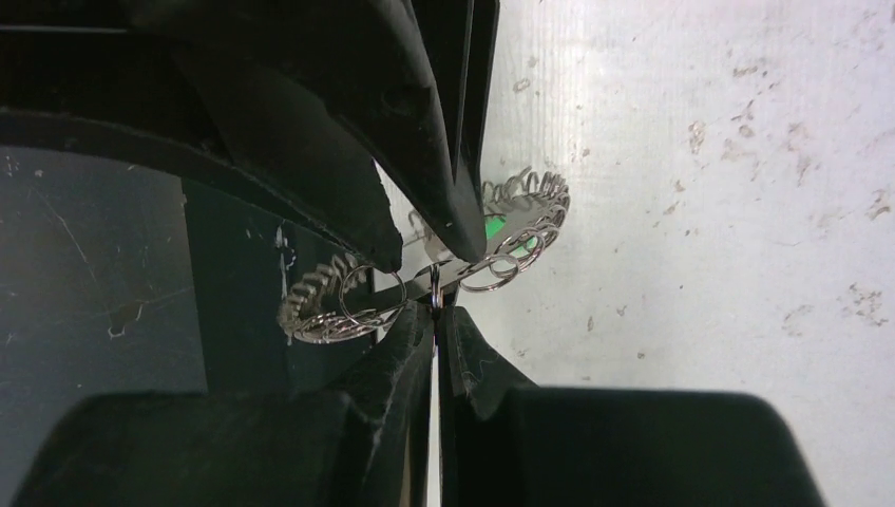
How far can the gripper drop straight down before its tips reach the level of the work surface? 18 cm
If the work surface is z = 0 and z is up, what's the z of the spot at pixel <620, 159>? 0 cm
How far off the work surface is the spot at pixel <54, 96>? 26 cm
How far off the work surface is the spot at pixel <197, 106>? 24 cm
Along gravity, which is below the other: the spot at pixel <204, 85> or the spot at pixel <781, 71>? the spot at pixel <781, 71>
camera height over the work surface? 32 cm
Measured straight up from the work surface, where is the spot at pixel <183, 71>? 24 cm
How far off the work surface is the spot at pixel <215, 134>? 24 cm
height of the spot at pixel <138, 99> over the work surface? 25 cm
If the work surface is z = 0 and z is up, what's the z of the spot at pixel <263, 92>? 22 cm
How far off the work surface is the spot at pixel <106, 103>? 25 cm
